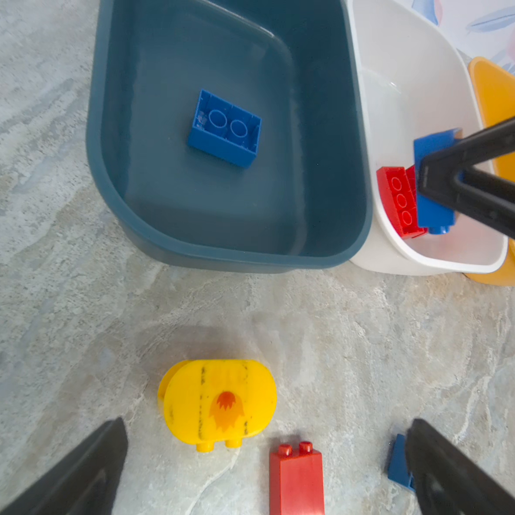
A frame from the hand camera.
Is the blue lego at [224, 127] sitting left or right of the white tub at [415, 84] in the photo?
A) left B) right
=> A
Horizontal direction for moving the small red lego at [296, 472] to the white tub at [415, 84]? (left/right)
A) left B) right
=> B
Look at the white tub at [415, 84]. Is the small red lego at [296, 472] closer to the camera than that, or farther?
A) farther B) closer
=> B
